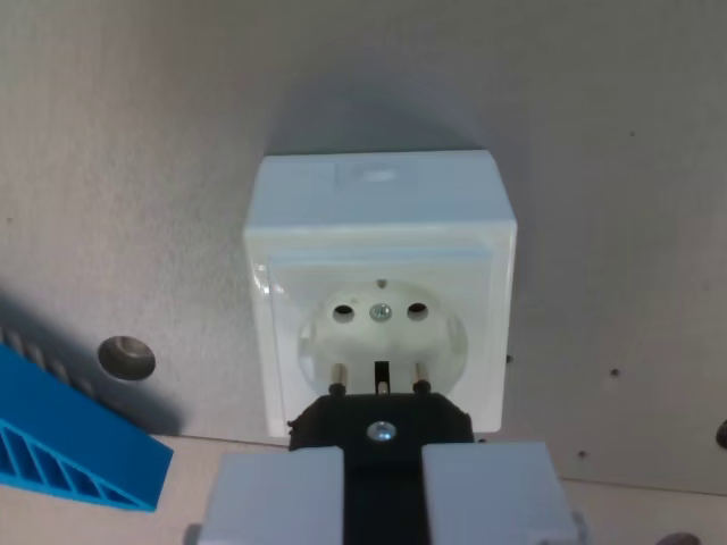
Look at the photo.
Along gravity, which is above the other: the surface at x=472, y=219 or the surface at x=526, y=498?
The surface at x=526, y=498.

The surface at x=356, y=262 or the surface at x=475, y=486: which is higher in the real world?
The surface at x=475, y=486.

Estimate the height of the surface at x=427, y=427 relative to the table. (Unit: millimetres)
Around 98mm.

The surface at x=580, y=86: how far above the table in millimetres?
Around 0mm.

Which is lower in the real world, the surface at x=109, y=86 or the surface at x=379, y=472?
The surface at x=109, y=86.

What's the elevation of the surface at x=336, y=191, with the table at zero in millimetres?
Around 25mm.

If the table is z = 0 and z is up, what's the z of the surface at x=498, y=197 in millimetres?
Around 27mm.

